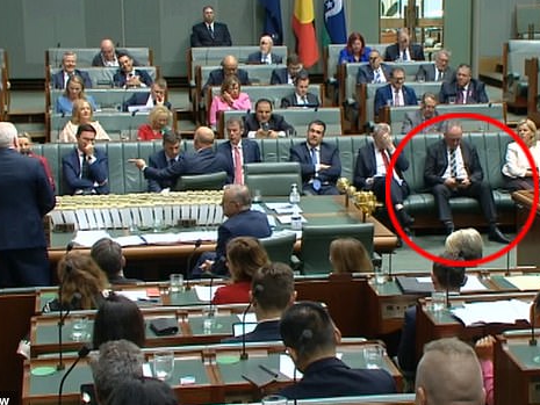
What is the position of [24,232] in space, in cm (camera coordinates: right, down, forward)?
(-146, 18, 698)

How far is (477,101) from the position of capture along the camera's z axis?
12.8 meters

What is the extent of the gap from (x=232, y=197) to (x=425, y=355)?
395cm

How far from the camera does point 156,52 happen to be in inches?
676

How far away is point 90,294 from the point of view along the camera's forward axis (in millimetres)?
5463

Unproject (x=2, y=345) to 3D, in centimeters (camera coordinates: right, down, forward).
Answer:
(-135, 72, 592)

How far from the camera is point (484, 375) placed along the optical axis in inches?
184

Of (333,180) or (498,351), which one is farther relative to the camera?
(333,180)

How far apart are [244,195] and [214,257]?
501 millimetres

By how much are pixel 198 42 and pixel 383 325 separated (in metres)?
10.9

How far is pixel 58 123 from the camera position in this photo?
37.0 feet

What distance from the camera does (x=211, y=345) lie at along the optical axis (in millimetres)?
4790

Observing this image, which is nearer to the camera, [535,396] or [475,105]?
[535,396]

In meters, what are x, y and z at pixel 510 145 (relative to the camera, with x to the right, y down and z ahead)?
(2.20, -0.52, 10.57)

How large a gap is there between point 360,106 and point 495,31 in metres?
5.74

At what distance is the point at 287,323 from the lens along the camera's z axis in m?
4.12

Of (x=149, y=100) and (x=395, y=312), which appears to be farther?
(x=149, y=100)

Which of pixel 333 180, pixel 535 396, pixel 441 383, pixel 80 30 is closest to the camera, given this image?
pixel 441 383

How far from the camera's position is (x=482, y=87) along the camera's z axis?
12.9m

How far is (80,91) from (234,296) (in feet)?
21.4

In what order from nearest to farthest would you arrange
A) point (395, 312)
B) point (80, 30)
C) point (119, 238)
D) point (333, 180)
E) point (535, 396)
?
1. point (535, 396)
2. point (395, 312)
3. point (119, 238)
4. point (333, 180)
5. point (80, 30)

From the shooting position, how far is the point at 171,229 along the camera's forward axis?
7900 millimetres

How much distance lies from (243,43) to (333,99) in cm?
334
